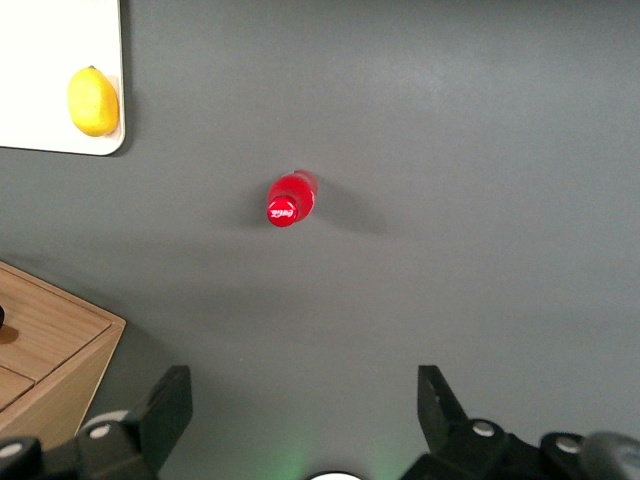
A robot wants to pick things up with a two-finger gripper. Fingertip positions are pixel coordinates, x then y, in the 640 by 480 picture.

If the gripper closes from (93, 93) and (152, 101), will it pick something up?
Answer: No

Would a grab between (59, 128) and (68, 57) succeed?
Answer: No

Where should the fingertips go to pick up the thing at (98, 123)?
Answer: [[98, 139], [107, 69]]

